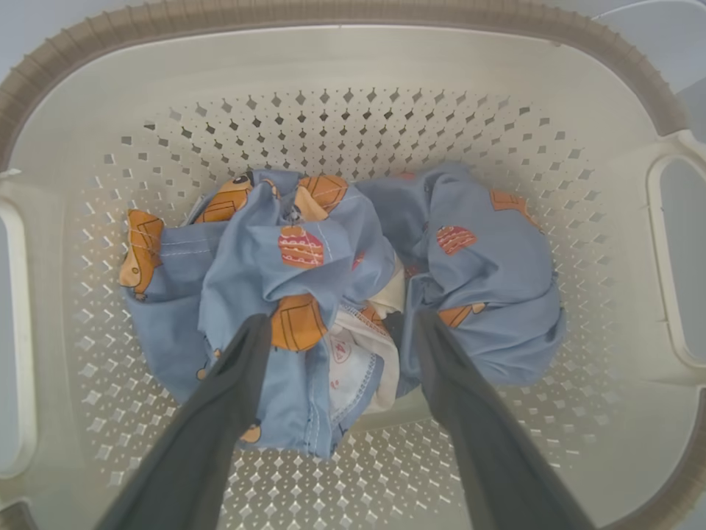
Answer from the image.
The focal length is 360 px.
<question>How far into the scene is the spot at column 198, row 198, counting from the camera? Give it in inches. Round it.</question>
<answer>The camera is 8 in from the spot at column 198, row 198.</answer>
<question>does the camera sit more than 3.2 in from the spot at column 598, row 37</question>
<answer>Yes</answer>
<question>How far would I have to move to get from the spot at column 109, row 326 to the spot at column 598, row 37 in a straight line? Give it in inches. Round it.</question>
<answer>They're about 10 in apart.</answer>
